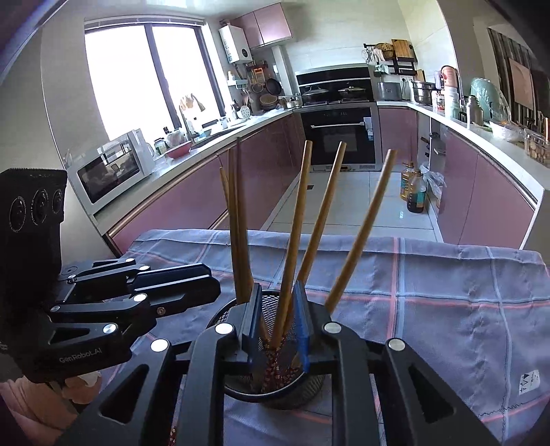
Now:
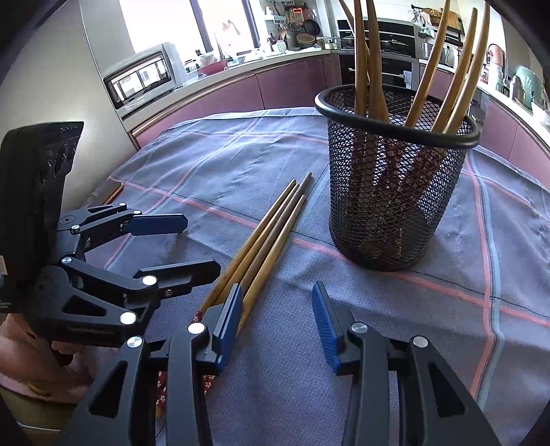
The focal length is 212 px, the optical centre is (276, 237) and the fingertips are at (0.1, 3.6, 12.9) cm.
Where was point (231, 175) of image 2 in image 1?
[185, 321]
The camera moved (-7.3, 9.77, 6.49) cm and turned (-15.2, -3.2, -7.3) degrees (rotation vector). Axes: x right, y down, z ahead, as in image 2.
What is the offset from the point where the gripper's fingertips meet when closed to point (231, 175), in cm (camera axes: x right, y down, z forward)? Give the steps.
In image 1: (185, 321)
Lens distortion: too large to triangulate
Depth by eye ≈ 22.2 cm
Right of the camera ≈ -4.9 cm
Down from the camera ≈ -6.9 cm
From the fingertips = (right, down, depth) - fingertips = (-4.9, -6.9, 22.2) - (0.1, 3.6, 12.9) = (-5.0, -10.5, 9.3) cm
Would closing now pinch that exact spot? no
